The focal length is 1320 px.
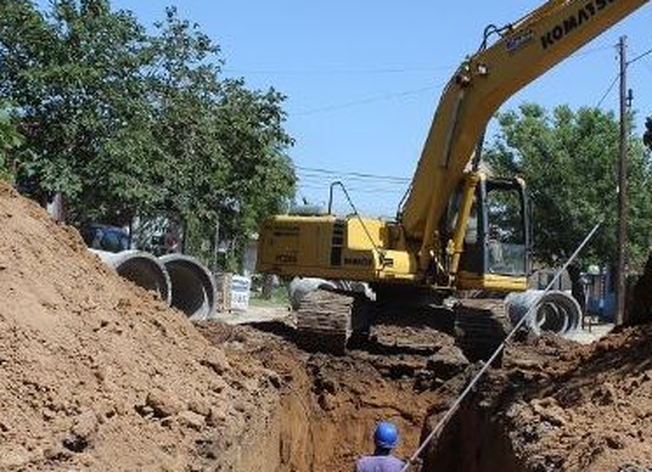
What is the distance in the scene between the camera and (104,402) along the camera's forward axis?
341 inches

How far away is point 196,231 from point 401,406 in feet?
56.1

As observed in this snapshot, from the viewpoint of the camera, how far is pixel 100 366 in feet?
29.9

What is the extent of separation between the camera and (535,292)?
2074cm

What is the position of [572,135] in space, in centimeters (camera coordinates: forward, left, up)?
(4695, -875, 356)

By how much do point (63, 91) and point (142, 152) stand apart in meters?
1.86

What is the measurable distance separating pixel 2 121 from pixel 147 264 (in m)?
5.47

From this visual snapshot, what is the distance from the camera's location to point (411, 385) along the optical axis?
17.0 meters

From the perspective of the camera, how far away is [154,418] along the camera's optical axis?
30.2ft

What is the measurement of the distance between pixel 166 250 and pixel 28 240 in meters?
23.5

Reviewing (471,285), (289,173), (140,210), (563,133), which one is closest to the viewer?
(471,285)

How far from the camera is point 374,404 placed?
16.7 m

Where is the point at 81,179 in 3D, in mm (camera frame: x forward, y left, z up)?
(25341, 4665, 1075)

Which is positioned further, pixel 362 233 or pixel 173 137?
pixel 173 137

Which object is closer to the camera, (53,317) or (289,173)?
(53,317)

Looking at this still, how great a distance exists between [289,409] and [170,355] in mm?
3645

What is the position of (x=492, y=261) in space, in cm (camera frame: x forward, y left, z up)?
(1742, -220, -34)

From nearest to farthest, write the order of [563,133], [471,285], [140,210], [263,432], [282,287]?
[263,432]
[471,285]
[140,210]
[563,133]
[282,287]

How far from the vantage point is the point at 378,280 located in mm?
17421

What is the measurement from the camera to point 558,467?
28.2 feet

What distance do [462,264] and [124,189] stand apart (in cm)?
961

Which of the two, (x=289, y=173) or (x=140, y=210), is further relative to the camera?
(x=289, y=173)

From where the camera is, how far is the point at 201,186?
1176 inches
